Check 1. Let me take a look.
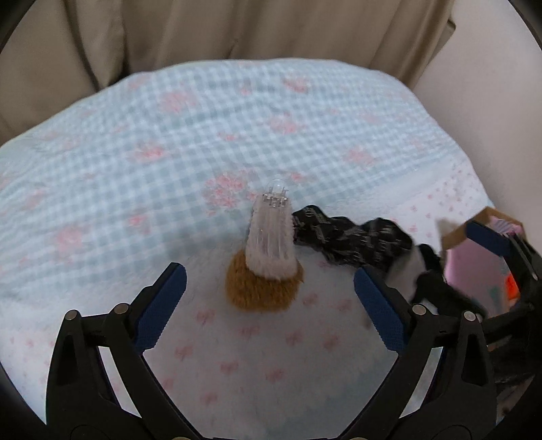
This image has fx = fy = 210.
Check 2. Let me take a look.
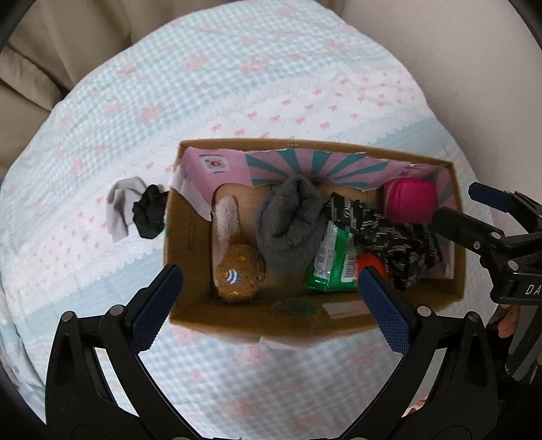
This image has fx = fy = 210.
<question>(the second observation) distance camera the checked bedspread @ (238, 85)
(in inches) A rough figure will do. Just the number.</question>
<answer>13</answer>
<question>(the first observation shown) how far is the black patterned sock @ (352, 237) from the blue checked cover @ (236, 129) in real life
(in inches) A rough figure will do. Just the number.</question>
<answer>8</answer>
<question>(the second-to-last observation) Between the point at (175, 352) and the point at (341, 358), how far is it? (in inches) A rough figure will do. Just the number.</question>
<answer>6</answer>
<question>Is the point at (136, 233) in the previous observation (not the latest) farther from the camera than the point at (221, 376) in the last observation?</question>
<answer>No.</answer>
